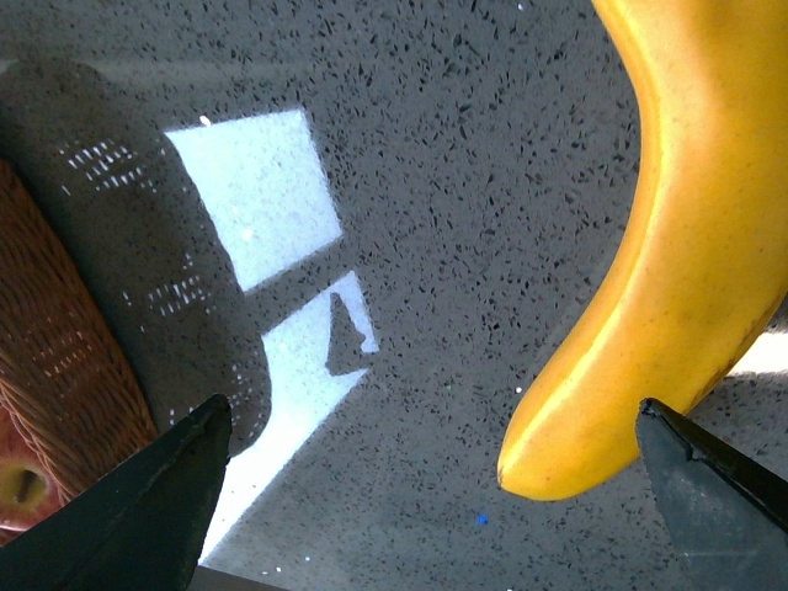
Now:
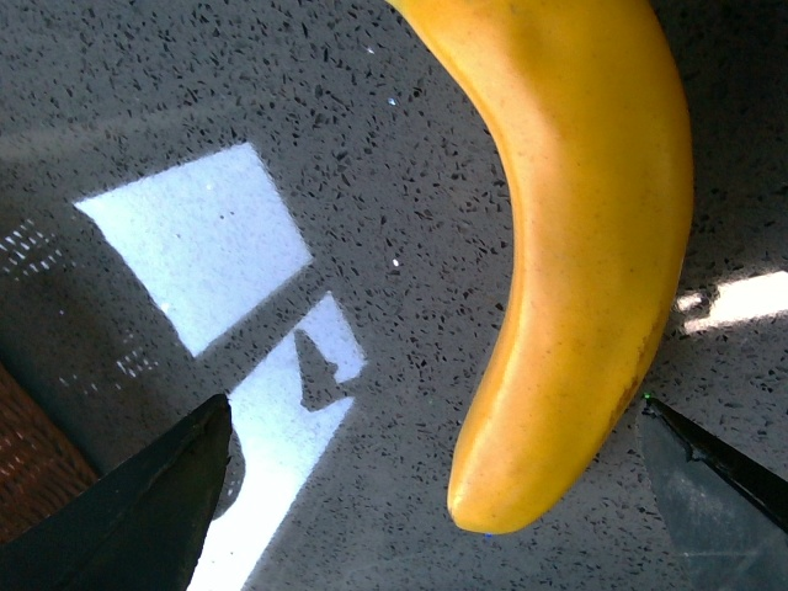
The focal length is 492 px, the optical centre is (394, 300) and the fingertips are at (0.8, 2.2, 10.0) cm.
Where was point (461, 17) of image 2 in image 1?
out of view
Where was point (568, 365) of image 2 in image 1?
[668, 336]
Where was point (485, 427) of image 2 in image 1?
[563, 389]
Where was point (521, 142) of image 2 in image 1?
[679, 107]
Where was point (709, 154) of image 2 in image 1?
out of view
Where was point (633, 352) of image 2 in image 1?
[738, 333]
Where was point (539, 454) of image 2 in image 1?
[614, 422]
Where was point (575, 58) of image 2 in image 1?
[763, 28]
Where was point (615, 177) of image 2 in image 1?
[767, 154]
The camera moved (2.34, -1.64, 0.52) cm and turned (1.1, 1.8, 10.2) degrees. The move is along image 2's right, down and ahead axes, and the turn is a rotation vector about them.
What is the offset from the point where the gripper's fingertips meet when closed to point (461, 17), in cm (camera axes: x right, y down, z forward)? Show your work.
In image 1: out of view, so can't triangulate
Estimated depth ≈ 9.9 cm
Right of the camera = (x − centre x) × depth ÷ focal length = (461 − 394) × 9.9 ÷ 492 = 1.3 cm
Down from the camera = (y − centre y) × depth ÷ focal length = (17 − 300) × 9.9 ÷ 492 = -5.7 cm
From the fingertips = (right, down, depth) − fingertips = (1.3, -5.7, 9.9) − (0.8, 2.2, 10.0) = (0.5, -7.9, -0.1) cm
If I closed now, would that point be between the fingertips? no
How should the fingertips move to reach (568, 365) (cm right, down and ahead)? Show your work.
In image 1: (668, 336)
Lens distortion: small
With the camera's turn undone = (668, 336) rotated by (-1.1, -1.8, -10.2) degrees = (651, 298)
Disparity in x = 651 − 568 = 83 px
Pixels from centre = 651 − 394 = 257 px
Depth = (focal length × move right − pixels from centre × move ahead) ÷ disparity = (492 × 2.34 − 257 × 0.52) ÷ 83 = (1151.28 − 133.64) ÷ 83 = 1017.64 ÷ 83 = 12.3 cm
Right of the camera = (x − centre x) × depth ÷ focal length = (568 − 394) × 12.3 ÷ 492 = 4.4 cm
Down from the camera = (y − centre y) × depth ÷ focal length = (365 − 300) × 12.3 ÷ 492 = 1.6 cm
From the fingertips = (right, down, depth) − fingertips = (4.4, 1.6, 12.3) − (0.8, 2.2, 10.0) = (3.6, -0.6, 2.3) cm
If I closed now, would that point be between the fingertips? no
